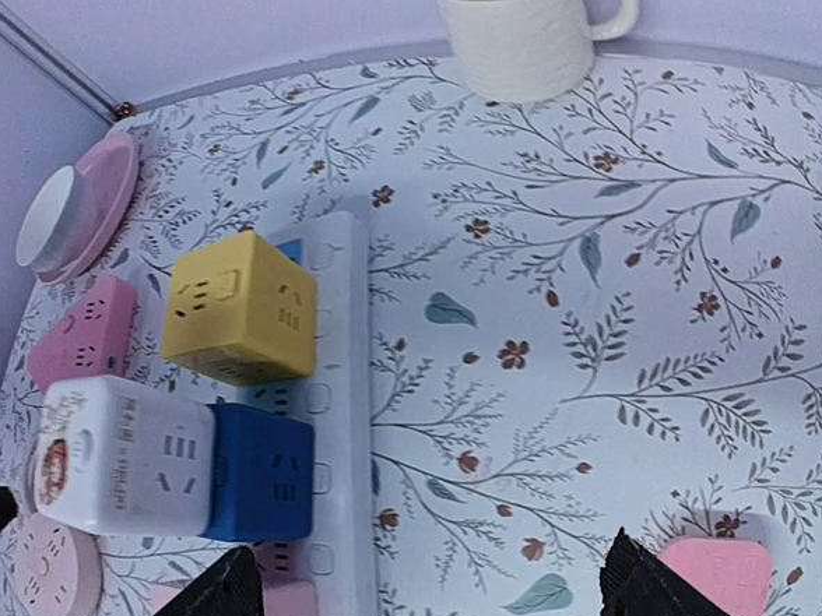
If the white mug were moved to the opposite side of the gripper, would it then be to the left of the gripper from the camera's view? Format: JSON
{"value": "yes"}
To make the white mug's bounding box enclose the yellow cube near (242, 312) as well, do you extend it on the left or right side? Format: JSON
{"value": "left"}
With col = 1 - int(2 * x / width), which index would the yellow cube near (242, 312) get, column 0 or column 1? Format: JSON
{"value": "column 1"}
